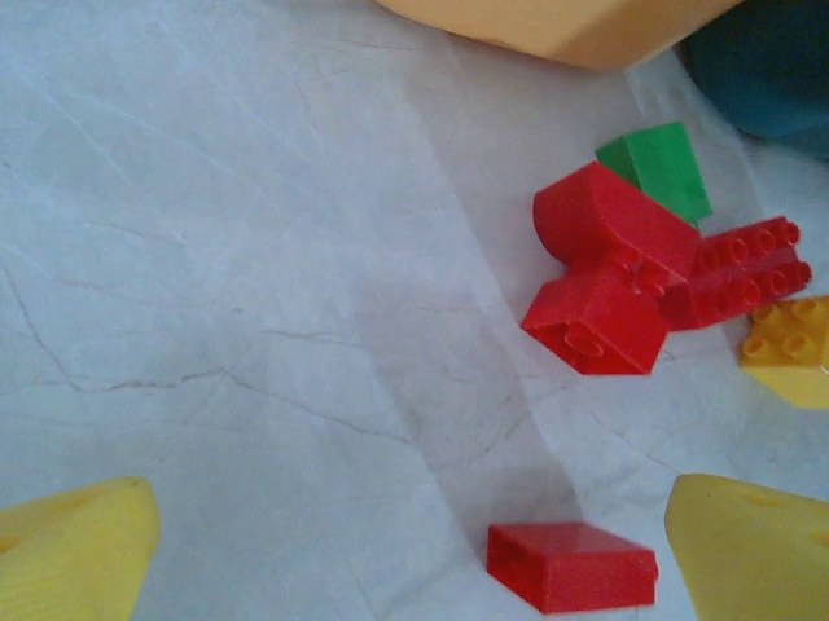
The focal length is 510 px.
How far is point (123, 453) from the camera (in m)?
0.130
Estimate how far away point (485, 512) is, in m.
0.163
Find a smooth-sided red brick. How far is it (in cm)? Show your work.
Pixel: (569, 567)
Opposite edges: (486, 568), (657, 568)
Size in pixels = 657 - 486 = 171 px
True size ≈ 5.0 cm
Distance from the camera = focal length × true size / size in pixels = 510 × 5.0 / 171 = 14.9 cm
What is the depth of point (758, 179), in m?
0.228
